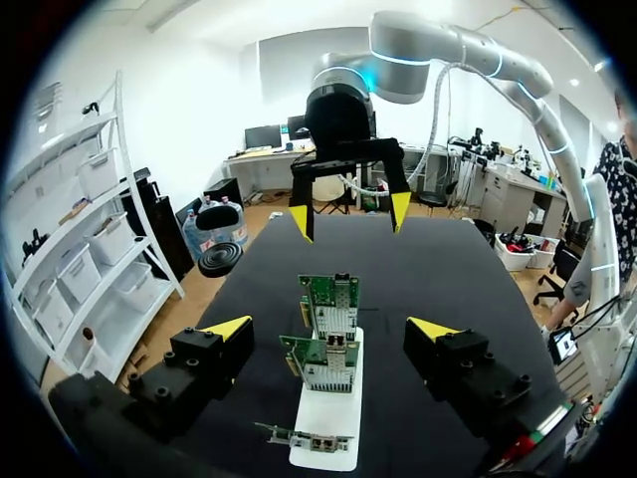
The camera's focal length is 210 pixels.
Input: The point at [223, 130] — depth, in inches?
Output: 91.2 inches
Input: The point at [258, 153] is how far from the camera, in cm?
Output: 247.5 centimetres
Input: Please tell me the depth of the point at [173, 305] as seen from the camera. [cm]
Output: 128.8 centimetres
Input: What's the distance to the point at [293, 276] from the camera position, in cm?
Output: 44.2 centimetres
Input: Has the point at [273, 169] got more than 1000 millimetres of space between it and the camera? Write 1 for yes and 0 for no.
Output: 1
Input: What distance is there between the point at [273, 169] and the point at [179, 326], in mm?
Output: 2609 millimetres
